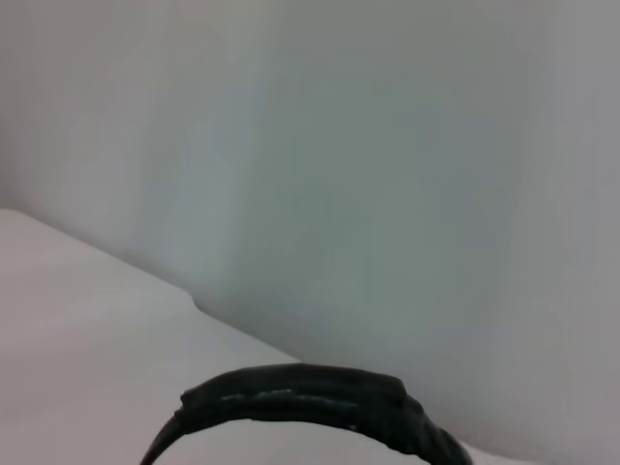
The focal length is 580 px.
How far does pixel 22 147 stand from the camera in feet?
2.841

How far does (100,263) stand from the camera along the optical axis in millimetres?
715

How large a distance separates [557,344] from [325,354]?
0.703ft

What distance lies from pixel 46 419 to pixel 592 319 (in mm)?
384

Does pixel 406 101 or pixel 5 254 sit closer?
pixel 406 101

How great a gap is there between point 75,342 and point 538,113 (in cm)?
42.1

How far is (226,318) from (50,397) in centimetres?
22.8

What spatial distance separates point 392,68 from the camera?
0.492 m

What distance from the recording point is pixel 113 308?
594 millimetres

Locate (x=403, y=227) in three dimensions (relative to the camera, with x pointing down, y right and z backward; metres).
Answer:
(-0.006, 0.074, -0.497)

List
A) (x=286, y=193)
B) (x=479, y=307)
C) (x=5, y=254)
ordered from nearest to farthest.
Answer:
(x=479, y=307)
(x=286, y=193)
(x=5, y=254)

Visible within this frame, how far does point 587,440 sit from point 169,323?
37.7 centimetres

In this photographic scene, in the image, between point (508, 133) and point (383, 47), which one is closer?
point (508, 133)

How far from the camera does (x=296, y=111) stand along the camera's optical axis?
55.9cm

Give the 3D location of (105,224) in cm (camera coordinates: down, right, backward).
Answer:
(-1.3, -27.5, -76.7)

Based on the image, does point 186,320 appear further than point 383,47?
Yes

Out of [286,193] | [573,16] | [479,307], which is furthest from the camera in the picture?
[286,193]

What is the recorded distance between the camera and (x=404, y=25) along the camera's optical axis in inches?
19.02

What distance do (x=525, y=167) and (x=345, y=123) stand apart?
16.6cm

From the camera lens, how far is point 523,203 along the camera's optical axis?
434 millimetres

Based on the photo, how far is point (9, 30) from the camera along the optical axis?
33.59 inches

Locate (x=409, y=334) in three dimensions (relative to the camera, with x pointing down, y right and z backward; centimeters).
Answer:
(8.6, 7.9, -50.3)

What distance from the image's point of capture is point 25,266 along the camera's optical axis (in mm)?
672
